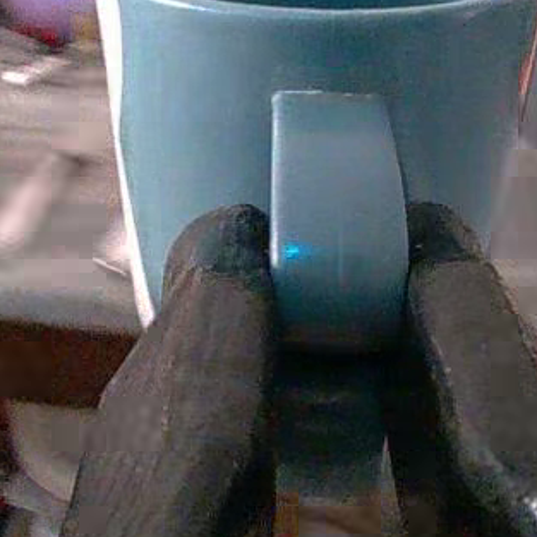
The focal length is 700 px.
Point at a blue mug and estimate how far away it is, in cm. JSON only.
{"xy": [323, 119], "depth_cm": 8.6}
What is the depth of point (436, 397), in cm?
6.2
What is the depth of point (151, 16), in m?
0.10
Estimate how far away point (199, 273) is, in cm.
7.5
